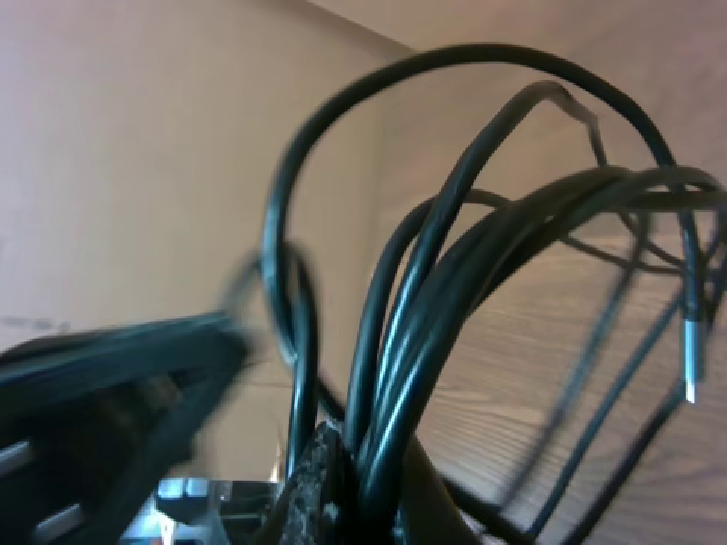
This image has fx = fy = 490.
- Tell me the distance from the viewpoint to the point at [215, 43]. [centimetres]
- 78.2 cm
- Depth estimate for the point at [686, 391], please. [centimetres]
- 33.1 cm
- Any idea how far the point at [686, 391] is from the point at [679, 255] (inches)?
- 3.9 in
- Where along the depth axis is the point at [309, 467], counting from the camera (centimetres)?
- 7.3 cm
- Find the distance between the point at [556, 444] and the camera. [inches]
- 16.8 in
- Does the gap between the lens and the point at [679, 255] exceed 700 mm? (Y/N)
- N
